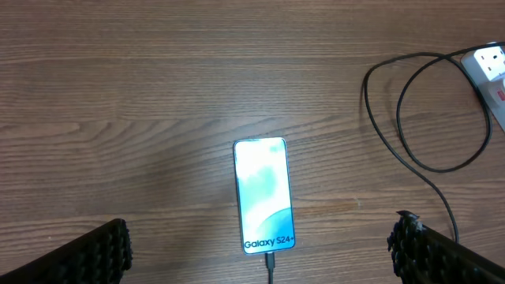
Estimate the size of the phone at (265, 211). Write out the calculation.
Real span ≈ 15.6 cm
Opposite edges: (259, 139), (269, 251)
Apparent span = √((269 − 259)² + (251 − 139)²) = 112 px
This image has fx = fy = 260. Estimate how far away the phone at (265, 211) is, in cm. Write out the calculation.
Depth = focal length × real span ÷ apparent span = 260 × 15.6 ÷ 112 = 36.2 cm
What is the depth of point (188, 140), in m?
0.361
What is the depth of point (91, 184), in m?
0.334
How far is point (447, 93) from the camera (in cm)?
44.2
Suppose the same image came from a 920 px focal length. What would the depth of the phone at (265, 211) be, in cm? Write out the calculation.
Depth = focal length × real span ÷ apparent span = 920 × 15.6 ÷ 112 = 128.1 cm
